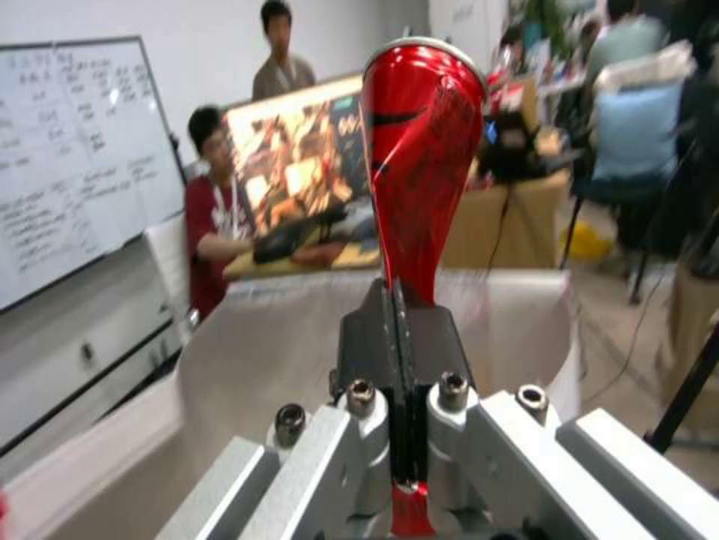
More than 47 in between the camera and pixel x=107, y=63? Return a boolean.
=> true
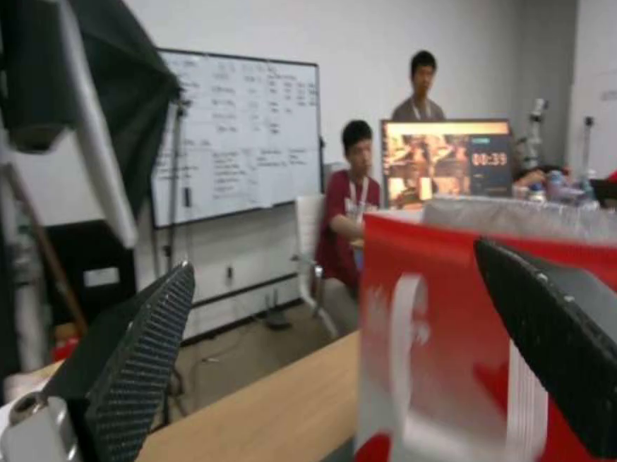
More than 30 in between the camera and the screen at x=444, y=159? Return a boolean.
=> true
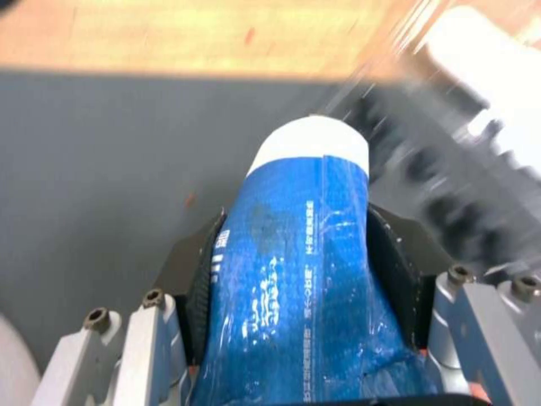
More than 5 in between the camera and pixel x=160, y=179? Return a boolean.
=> true
